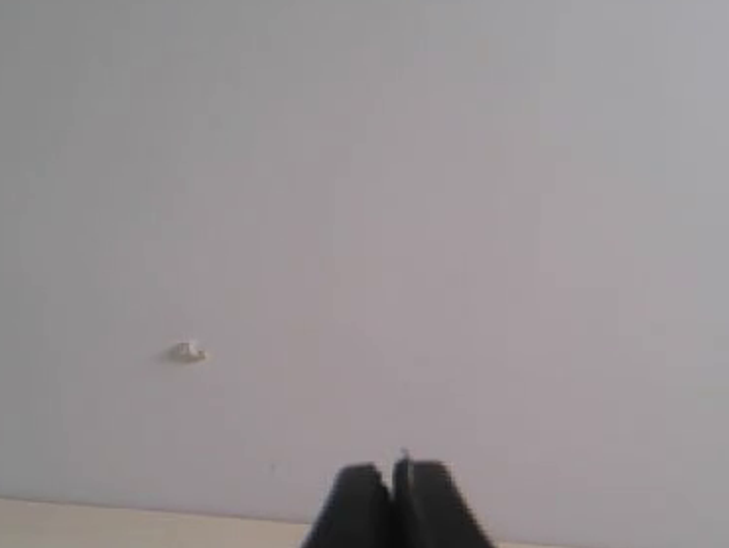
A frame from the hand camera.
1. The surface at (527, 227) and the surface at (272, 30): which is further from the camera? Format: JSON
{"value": "surface at (527, 227)"}
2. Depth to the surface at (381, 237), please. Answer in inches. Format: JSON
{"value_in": 27.8}
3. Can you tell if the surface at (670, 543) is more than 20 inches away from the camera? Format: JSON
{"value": true}
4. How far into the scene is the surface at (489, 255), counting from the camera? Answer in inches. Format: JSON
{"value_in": 29.0}
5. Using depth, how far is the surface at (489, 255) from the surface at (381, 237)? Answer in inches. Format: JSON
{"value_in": 3.5}
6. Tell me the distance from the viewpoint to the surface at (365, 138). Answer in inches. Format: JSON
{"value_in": 26.8}
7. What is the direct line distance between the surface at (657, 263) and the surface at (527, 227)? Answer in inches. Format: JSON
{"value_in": 5.0}
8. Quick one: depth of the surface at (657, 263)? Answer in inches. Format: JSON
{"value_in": 31.0}
